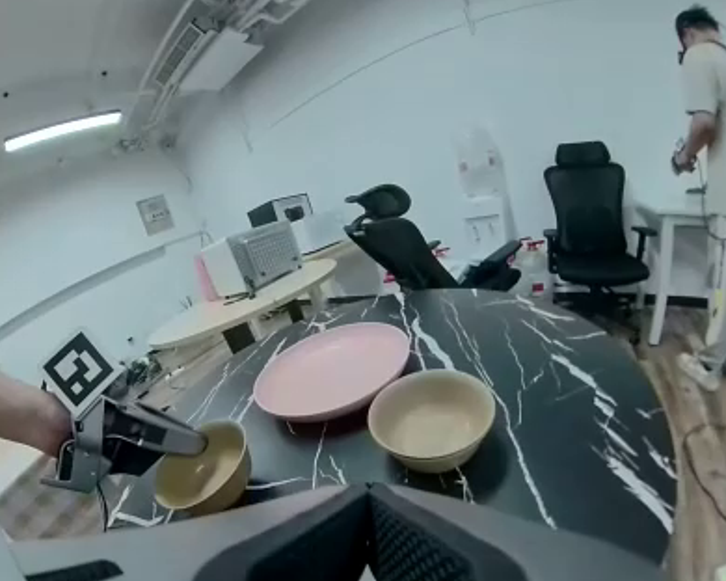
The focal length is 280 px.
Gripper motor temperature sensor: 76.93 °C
**Question:** how far apart the large pink plate near column 332, row 369 and point column 108, row 347
**Answer:** 4.53 m

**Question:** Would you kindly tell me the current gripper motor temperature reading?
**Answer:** The gripper motor temperature reading is 76.93 °C.

**Question:** Give me the range from the camera to point column 168, row 278.
**Answer:** 3.96 m

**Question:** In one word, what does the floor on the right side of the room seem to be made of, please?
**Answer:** Wood

**Question:** depth of the large pink plate near column 332, row 369
**Answer:** 0.44 m

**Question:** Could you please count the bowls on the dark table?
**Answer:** There are two bowls on the dark table.

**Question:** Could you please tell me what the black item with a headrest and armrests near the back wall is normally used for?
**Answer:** It is normally used for sitting on, such as when working at a desk.

**Question:** At what distance from the camera does point column 471, row 371 appear?
**Answer:** 0.35 m

